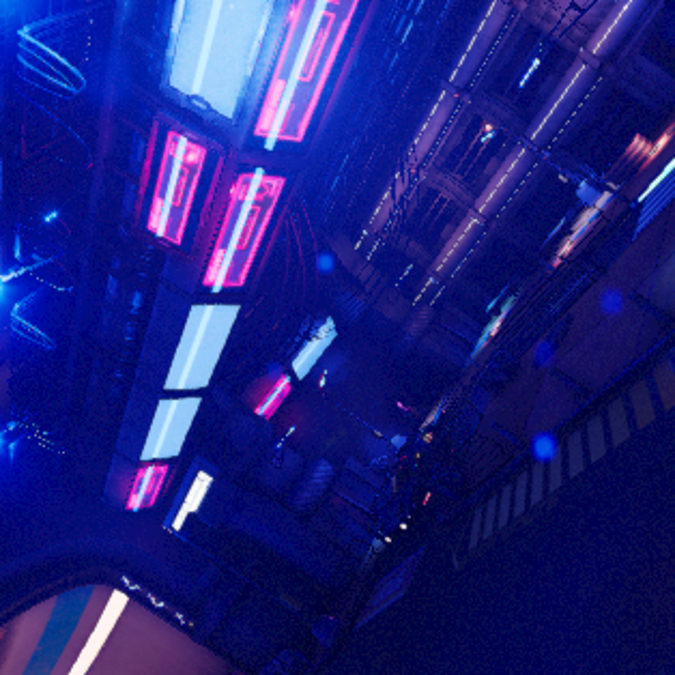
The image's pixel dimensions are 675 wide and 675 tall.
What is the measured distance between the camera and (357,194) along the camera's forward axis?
3633cm

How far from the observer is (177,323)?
1951 centimetres

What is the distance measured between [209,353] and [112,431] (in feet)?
21.9

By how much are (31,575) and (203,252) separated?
64.5 ft

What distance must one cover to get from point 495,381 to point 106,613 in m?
25.4

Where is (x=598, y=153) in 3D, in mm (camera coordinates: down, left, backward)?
(-8842, -12718, -31882)

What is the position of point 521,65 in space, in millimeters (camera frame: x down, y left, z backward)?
(-12632, -8705, -31246)

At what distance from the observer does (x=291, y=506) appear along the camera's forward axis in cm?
3021

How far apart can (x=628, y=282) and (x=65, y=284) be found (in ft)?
50.6

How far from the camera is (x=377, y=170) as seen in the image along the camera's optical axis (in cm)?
3862

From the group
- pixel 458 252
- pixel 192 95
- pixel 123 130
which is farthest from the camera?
pixel 458 252

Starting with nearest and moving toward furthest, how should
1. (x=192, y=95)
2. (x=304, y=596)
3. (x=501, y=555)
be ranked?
(x=192, y=95) → (x=501, y=555) → (x=304, y=596)

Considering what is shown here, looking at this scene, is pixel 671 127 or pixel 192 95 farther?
pixel 671 127

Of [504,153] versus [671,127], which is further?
[504,153]

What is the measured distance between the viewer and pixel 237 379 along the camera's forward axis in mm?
21935

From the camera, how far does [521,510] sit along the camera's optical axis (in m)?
15.5

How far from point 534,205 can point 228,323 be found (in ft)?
69.7

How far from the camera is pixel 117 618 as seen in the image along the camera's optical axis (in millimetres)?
37784

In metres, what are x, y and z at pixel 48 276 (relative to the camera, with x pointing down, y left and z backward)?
(-3.48, 16.21, -41.87)

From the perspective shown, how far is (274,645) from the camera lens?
28432 millimetres

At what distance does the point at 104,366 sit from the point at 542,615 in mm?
16354

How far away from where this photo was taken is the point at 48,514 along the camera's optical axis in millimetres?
29018
